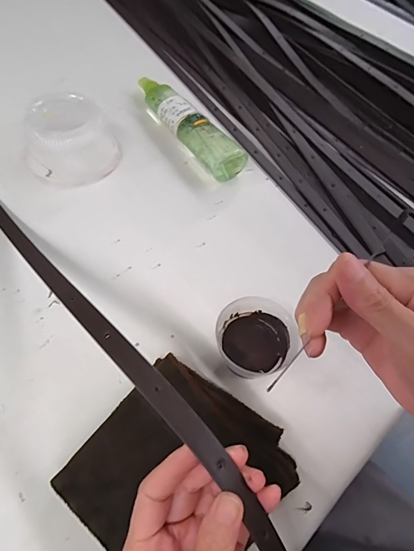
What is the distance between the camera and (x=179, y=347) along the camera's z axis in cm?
32.5

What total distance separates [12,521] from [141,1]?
0.790 m

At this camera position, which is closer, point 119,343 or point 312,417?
point 119,343

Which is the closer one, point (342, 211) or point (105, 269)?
point (105, 269)

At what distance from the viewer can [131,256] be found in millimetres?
377

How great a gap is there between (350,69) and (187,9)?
1.011 ft

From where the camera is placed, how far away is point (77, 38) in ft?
2.021

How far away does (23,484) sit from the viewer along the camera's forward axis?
264 mm

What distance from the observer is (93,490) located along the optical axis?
244 mm

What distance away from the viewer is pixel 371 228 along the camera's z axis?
0.412 meters

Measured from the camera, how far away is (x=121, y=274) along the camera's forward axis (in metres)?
0.363

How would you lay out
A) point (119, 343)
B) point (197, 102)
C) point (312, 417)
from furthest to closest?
point (197, 102), point (312, 417), point (119, 343)

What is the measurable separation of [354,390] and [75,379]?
242 millimetres

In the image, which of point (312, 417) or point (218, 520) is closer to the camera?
point (218, 520)

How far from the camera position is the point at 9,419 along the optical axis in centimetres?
28.8

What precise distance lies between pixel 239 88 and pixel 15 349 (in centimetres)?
46.3

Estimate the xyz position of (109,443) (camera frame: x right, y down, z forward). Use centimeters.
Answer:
(-7.0, 12.2, 26.1)

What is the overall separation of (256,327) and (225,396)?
0.065m

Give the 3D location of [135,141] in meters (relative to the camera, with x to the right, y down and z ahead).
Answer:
(-0.096, -0.180, 0.481)

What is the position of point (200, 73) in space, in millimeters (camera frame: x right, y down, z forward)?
(-10, -316, 561)

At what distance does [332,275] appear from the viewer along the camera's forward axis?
19.4 cm

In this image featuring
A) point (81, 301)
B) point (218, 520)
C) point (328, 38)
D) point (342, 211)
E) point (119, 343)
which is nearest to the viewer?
point (218, 520)

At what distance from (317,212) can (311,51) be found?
331 mm
